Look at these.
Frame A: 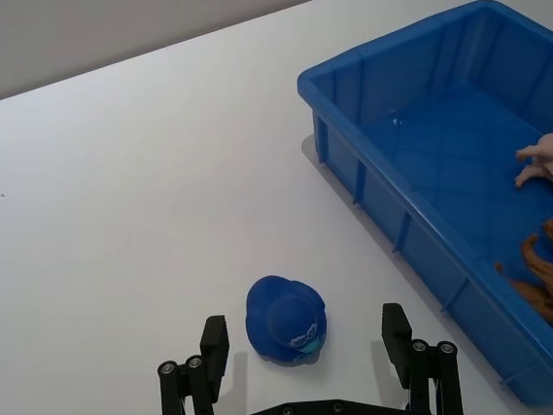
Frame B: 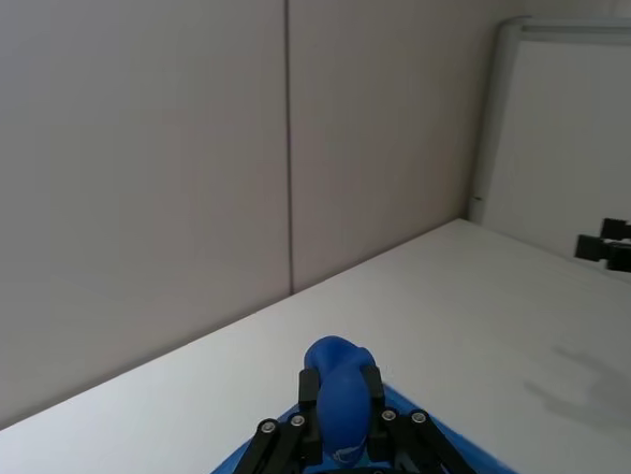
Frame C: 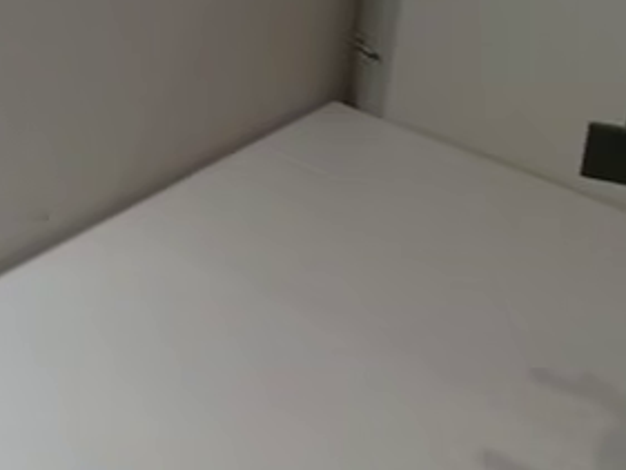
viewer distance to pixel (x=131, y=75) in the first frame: 0.386 metres
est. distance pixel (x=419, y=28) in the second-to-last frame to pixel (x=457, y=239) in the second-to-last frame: 0.369 metres
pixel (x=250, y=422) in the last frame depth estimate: 0.453 metres
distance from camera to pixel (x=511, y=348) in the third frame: 0.535 metres
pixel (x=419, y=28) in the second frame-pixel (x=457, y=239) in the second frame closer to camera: pixel (x=419, y=28) in the second frame
